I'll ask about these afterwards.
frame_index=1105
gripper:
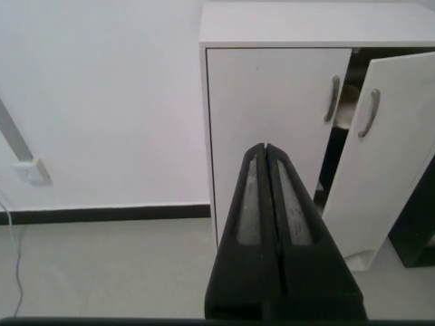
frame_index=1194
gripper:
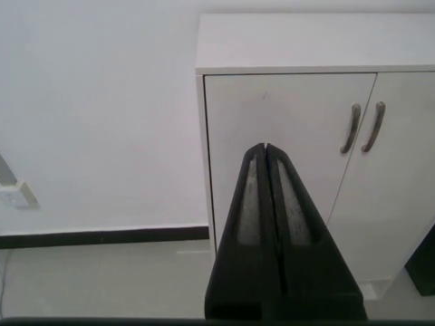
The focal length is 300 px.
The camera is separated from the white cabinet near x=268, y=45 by 0.429 m.
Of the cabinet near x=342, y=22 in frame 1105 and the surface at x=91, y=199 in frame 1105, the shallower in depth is the cabinet near x=342, y=22 in frame 1105.
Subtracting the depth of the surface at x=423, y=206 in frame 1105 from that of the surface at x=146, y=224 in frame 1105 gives 0.291 m.
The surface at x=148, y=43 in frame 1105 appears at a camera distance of 0.706 m.
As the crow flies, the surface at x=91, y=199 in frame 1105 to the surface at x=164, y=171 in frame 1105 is 0.285 m.
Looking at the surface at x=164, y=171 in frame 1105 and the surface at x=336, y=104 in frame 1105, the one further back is the surface at x=164, y=171 in frame 1105.
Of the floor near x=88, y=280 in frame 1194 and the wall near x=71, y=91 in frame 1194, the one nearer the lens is the wall.
